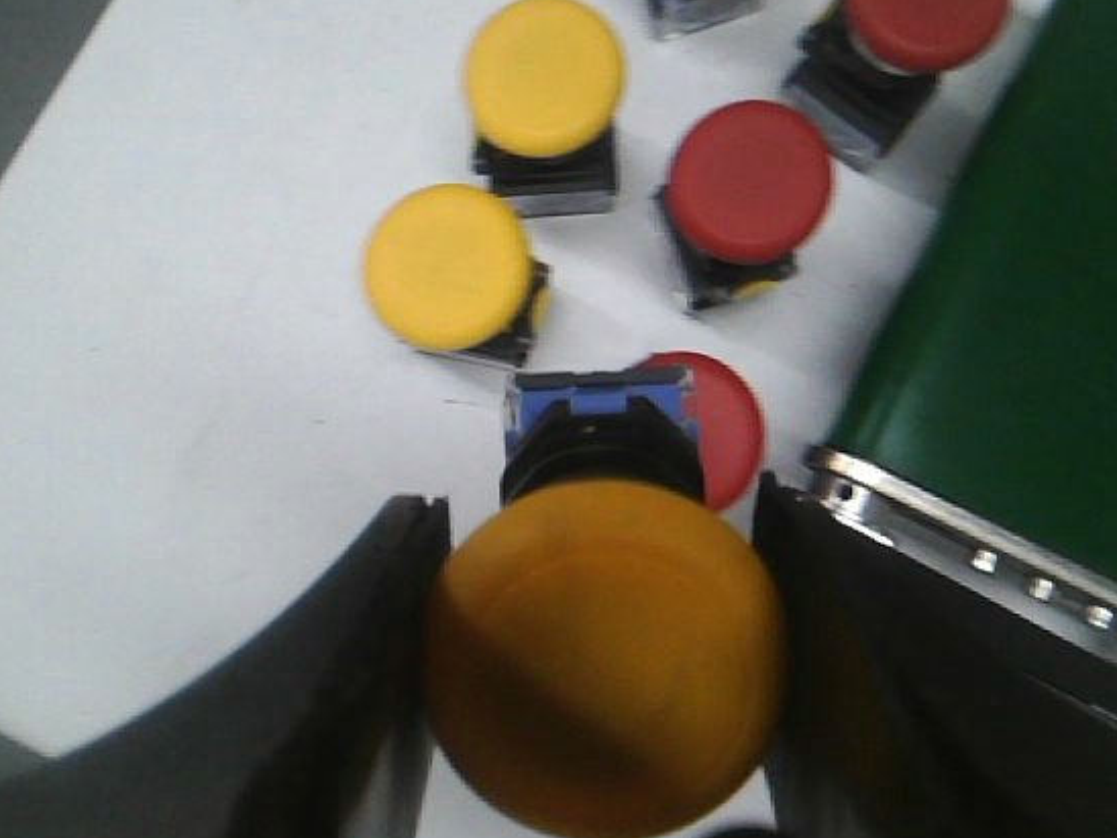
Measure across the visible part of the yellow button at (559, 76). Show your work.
Real span ≈ 3.6 cm
Opposite edges: (465, 76), (622, 76)
Apparent span = 622 − 465 = 157 px
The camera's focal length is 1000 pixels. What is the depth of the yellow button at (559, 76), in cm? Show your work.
Distance = focal length × real span / apparent span = 1000 × 3.6 / 157 = 22.9 cm
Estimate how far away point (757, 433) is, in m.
0.219
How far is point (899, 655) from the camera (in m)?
0.082
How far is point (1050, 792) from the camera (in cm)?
6.3
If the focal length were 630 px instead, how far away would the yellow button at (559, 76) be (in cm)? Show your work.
Distance = focal length × real span / apparent span = 630 × 3.6 / 157 = 14.4 cm
